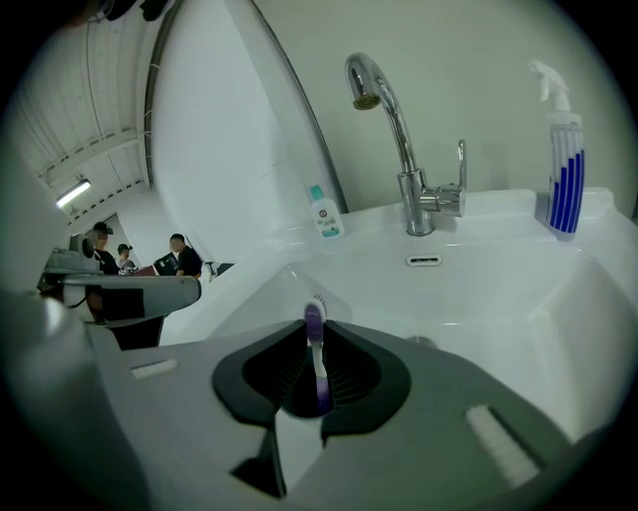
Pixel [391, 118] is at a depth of 6.4 in.
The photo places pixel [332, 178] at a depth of 19.9 in.
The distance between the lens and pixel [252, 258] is 18.5 in.
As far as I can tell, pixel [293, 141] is 14.6 in from the camera.
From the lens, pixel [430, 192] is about 7.4 in away.
